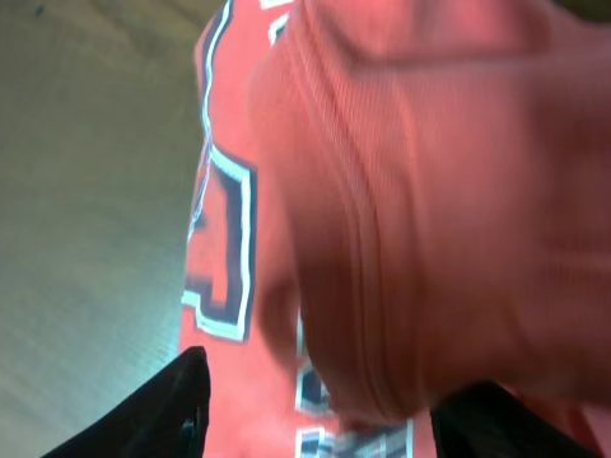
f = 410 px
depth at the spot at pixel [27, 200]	20.0 centimetres
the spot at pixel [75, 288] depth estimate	19.7 centimetres
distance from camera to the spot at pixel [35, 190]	19.9 centimetres
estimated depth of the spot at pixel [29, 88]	19.9 centimetres
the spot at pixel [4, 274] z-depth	20.4 centimetres
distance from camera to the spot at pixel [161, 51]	18.5 centimetres
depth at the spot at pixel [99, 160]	19.3 centimetres
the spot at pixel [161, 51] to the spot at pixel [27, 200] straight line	9.7 centimetres
